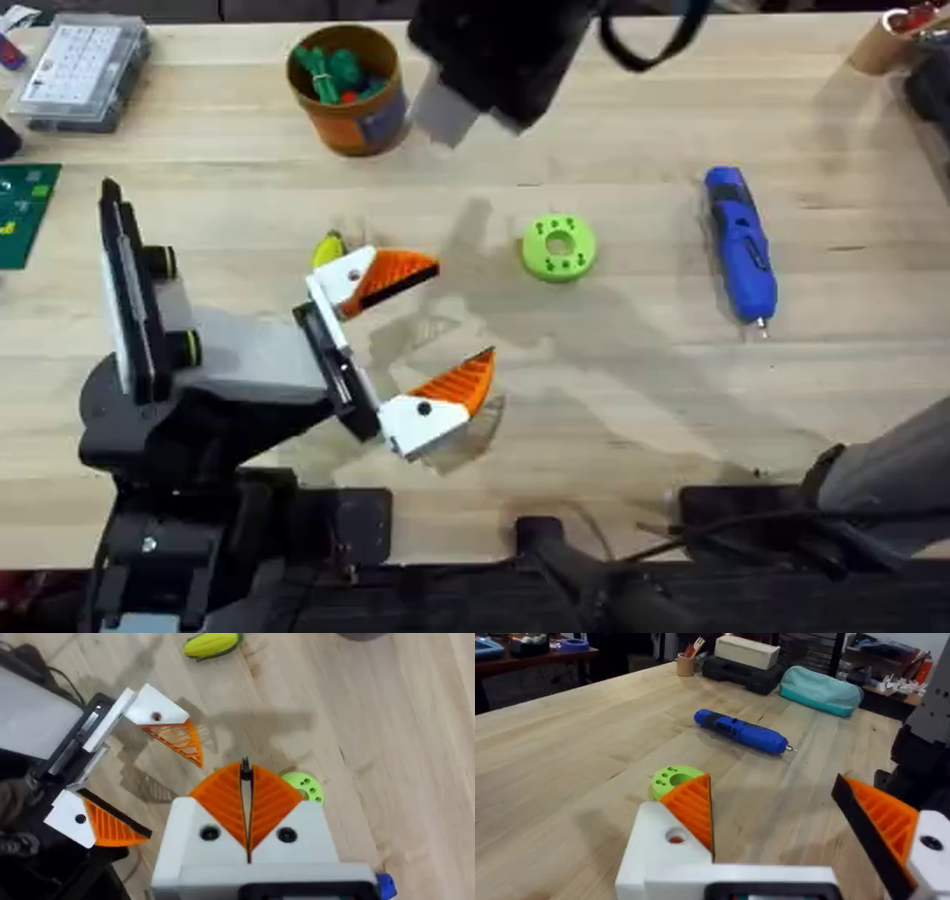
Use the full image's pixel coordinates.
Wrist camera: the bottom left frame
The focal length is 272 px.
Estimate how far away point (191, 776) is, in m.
0.46
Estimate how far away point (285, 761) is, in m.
0.46
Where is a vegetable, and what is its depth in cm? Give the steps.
Location: (212, 644)
Edges: (183, 647), (236, 647)
Apparent size = 236 - 183 = 53 px
Physical size ~ 8.0 cm
Distance from the camera = focal length * physical size / apparent size = 272 * 8.0 / 53 = 41.1 cm
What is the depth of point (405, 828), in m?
0.49
